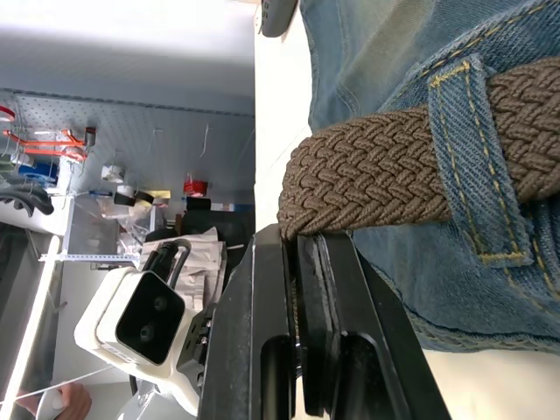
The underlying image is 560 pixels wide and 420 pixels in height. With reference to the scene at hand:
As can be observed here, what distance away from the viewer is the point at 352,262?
0.230 feet

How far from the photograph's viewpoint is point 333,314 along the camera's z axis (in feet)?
0.201

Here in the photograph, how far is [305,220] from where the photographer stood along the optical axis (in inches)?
3.17

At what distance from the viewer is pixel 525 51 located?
0.270ft

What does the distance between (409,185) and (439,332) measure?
0.280ft

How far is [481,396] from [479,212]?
0.154m

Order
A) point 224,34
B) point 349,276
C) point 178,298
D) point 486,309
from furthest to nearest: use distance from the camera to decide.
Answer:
point 224,34
point 178,298
point 486,309
point 349,276

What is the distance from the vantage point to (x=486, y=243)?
79 mm

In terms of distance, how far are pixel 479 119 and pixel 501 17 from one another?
3.7 centimetres

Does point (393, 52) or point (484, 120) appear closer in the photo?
point (484, 120)

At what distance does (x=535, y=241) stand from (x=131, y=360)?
189 millimetres

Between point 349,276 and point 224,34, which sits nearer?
point 349,276

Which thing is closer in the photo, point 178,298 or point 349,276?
point 349,276

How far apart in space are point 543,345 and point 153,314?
0.177 m

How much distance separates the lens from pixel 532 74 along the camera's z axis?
0.234 feet

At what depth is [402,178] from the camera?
0.255 ft

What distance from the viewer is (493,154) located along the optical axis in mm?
73

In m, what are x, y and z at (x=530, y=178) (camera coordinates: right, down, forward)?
(0.056, -0.006, 0.073)

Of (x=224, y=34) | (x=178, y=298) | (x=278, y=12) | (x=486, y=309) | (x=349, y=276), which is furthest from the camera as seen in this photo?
(x=224, y=34)

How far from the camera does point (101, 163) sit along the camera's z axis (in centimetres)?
111.4

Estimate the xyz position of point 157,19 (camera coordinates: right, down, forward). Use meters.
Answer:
(-0.275, -0.429, 0.780)

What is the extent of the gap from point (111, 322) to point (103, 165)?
1.093 m

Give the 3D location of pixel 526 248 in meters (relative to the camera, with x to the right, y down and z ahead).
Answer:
(0.057, 0.010, 0.076)
